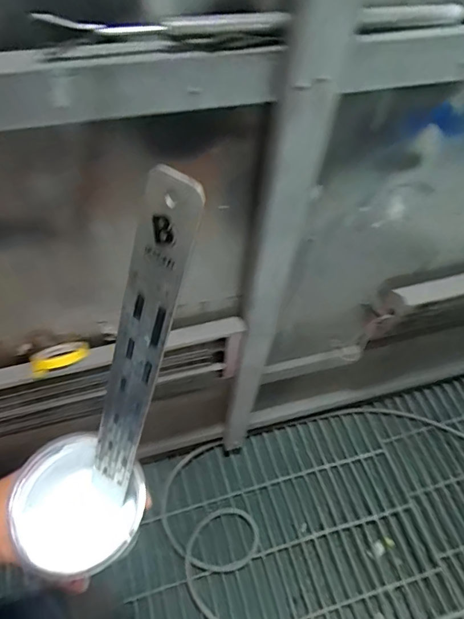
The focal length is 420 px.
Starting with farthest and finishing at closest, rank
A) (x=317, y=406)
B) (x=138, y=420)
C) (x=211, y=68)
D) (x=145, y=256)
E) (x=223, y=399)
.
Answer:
1. (x=317, y=406)
2. (x=223, y=399)
3. (x=211, y=68)
4. (x=138, y=420)
5. (x=145, y=256)

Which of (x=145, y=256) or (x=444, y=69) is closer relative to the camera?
(x=145, y=256)

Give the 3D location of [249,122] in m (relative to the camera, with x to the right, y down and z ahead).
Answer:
(0.021, -0.216, 0.487)

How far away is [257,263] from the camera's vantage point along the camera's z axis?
2.143 ft

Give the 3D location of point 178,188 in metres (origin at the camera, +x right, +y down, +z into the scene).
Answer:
(-0.023, -0.052, 0.183)

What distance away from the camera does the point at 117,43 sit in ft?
1.190

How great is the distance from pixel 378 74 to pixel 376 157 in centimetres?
17.6

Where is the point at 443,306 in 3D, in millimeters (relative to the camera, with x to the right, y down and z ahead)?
(466, -7, 933)

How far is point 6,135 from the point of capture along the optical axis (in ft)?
1.328

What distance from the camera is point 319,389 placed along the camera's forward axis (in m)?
1.345

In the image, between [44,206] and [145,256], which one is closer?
[145,256]

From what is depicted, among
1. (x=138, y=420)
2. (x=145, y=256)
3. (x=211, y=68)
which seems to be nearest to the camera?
(x=145, y=256)

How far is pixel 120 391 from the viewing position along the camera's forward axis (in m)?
0.260

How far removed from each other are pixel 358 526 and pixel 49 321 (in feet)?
3.918

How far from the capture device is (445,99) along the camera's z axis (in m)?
0.562

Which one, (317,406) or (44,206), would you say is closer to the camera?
(44,206)

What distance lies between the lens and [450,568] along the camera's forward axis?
4.250ft

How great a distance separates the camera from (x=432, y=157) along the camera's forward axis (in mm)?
651

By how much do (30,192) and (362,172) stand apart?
46.1cm

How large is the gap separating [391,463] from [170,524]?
2.569 ft

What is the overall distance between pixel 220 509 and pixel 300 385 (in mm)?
480

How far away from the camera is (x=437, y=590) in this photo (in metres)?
1.252

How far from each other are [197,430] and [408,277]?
76.2 centimetres
